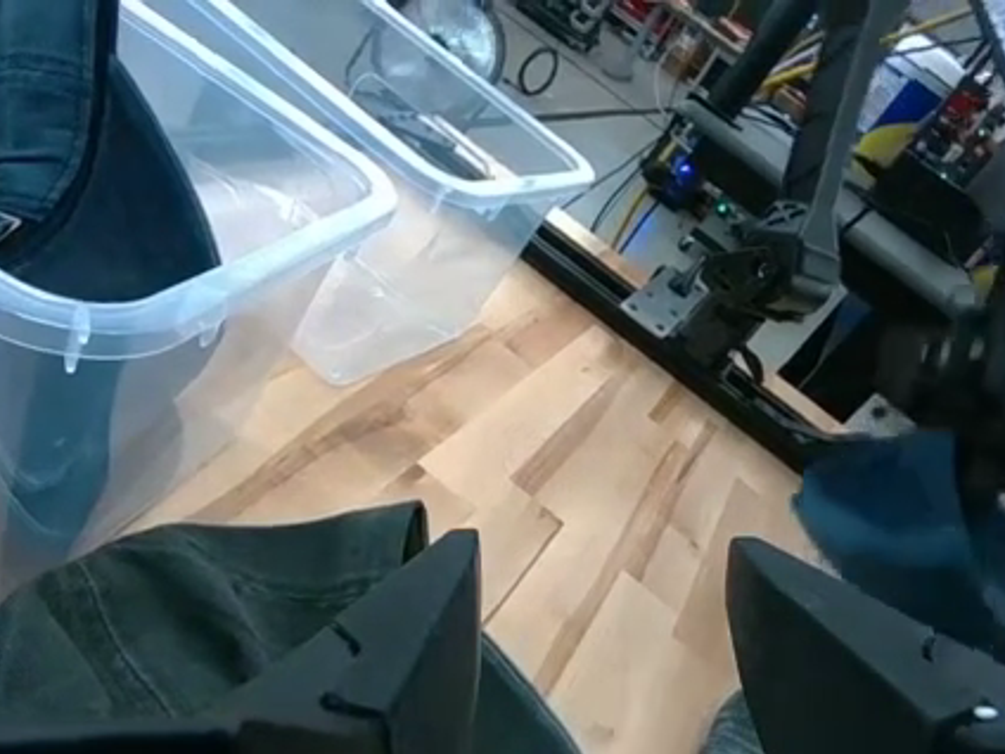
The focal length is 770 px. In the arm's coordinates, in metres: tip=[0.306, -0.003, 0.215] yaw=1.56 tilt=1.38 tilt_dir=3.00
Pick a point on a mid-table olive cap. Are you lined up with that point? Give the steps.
Mid-table olive cap: at (183, 641)
Going straight down, the gripper lands: below the picture
Gap right in the picture ≈ -0.042 m
Gap up in the picture ≈ 0.112 m
Picture right, in the arm's axes = (cos(yaw), sin(yaw)) = (cos(1.56), sin(1.56)) = (0.011, 1.000)
Picture up, in the arm's axes = (-sin(yaw), cos(yaw)) = (-1.000, 0.011)
Move = gap right × picture right + gap up × picture up = -0.042 × (0.011, 1.000) + 0.112 × (-1.000, 0.011) = (-0.112, -0.041) m
Target = tip + move = (0.306, -0.003) + (-0.112, -0.041) = (0.194, -0.044) m
Distance to move = √((-0.112)² + (-0.041)²) = 0.119 m
Lined up (within 0.02 m)? 0.119 ≥ 0.02, so no
